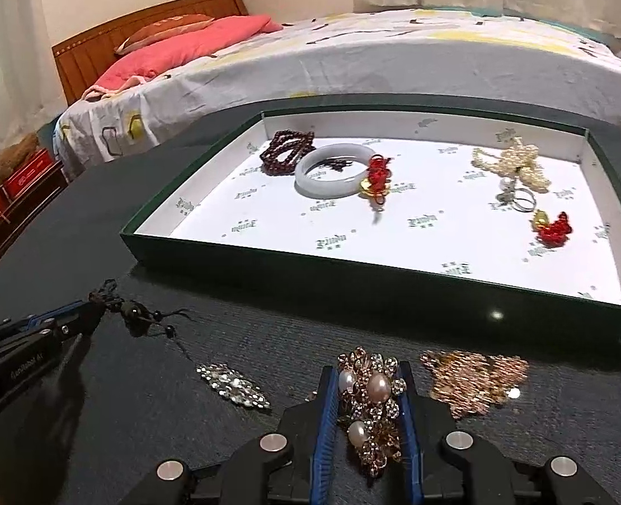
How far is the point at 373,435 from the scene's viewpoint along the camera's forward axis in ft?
0.346

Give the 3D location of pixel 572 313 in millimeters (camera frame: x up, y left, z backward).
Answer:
(-23, -105, -108)

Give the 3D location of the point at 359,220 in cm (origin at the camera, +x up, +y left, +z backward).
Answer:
(2.1, -3.2, -22.4)

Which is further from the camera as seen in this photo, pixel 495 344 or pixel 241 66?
pixel 241 66

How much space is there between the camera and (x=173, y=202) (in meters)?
0.271

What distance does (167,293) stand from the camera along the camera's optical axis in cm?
21.7

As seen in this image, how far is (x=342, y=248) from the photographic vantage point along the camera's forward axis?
0.679 feet

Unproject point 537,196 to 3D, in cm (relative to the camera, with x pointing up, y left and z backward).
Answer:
(4.5, -16.1, -20.8)

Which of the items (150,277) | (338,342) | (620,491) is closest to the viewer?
(620,491)

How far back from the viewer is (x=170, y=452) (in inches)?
5.23

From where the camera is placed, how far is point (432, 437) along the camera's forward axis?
74mm

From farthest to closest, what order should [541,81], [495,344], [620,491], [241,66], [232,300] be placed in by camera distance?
[241,66] → [541,81] → [232,300] → [495,344] → [620,491]

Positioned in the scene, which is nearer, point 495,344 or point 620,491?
point 620,491

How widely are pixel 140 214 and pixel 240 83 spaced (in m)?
0.496

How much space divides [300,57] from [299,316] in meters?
0.537

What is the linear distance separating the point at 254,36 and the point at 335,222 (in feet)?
5.147

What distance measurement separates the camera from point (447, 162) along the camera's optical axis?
0.856 ft

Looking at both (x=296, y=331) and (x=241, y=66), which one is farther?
(x=241, y=66)

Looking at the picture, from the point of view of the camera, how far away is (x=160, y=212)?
0.259 m

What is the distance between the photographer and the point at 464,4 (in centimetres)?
128.0

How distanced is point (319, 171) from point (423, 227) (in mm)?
116

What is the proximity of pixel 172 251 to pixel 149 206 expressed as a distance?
71 mm

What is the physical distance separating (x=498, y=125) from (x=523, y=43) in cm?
28.9
